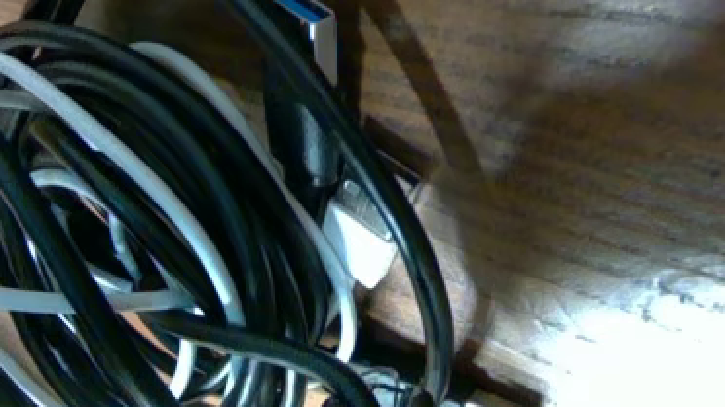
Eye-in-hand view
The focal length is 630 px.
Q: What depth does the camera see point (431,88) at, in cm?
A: 9.0 cm.
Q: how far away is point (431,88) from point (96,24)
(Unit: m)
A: 0.081 m.
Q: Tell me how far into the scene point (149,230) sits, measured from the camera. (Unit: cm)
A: 9.9 cm.
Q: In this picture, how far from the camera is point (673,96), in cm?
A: 7.1 cm.
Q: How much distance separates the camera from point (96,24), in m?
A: 0.132 m.
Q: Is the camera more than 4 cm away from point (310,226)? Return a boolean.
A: True
